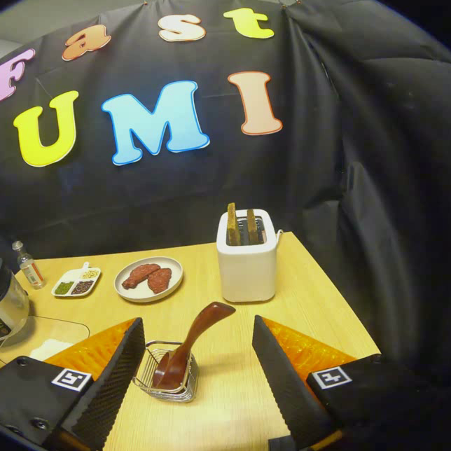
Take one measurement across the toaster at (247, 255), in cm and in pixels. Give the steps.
Physical size: about 11.5 cm
Endpoints: (218, 255), (276, 255)
Size in pixels = 276 - 218 = 58 px
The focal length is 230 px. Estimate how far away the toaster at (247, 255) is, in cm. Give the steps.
Distance = focal length * physical size / size in pixels = 230 * 11.5 / 58 = 45.6 cm
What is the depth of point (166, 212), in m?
0.849
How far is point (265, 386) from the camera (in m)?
0.262
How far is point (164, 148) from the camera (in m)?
0.762
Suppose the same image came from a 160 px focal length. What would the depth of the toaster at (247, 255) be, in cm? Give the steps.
Distance = focal length * physical size / size in pixels = 160 * 11.5 / 58 = 31.7 cm
